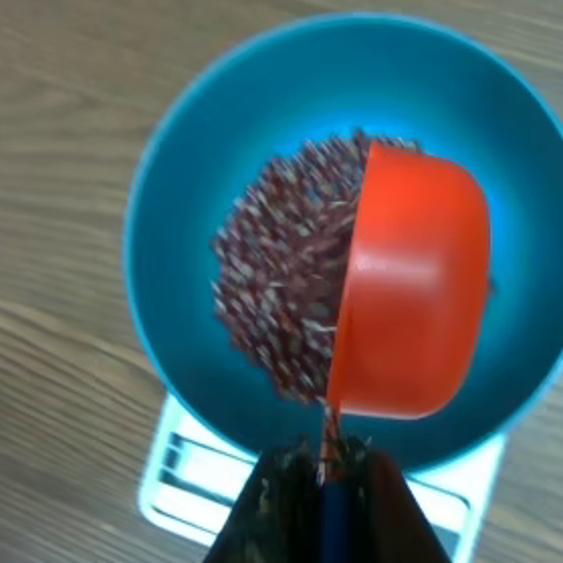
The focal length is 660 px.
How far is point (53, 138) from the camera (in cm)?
36.1
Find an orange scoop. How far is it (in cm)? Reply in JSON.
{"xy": [414, 303], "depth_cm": 12.8}
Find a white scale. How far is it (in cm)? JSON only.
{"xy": [198, 469], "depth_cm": 30.6}
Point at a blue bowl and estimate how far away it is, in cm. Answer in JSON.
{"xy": [382, 73], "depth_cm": 27.5}
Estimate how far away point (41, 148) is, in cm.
36.1
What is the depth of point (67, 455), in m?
0.331
